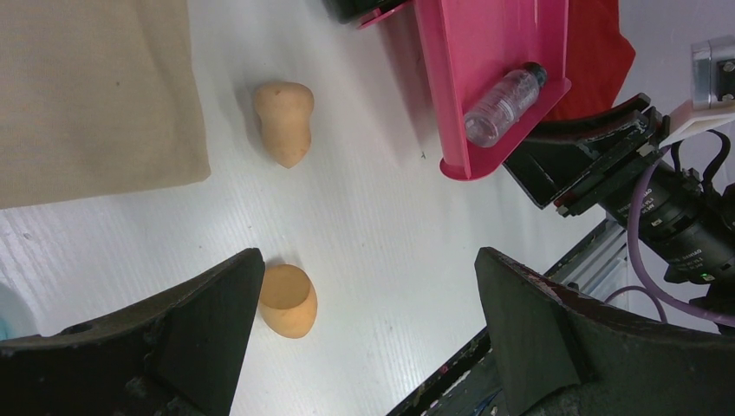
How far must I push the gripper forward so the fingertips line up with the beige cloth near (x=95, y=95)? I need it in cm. It's 8.3 cm.
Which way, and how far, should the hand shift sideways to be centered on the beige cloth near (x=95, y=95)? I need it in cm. 13.7 cm left to line up with the beige cloth near (x=95, y=95).
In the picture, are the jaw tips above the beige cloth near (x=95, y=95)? No.
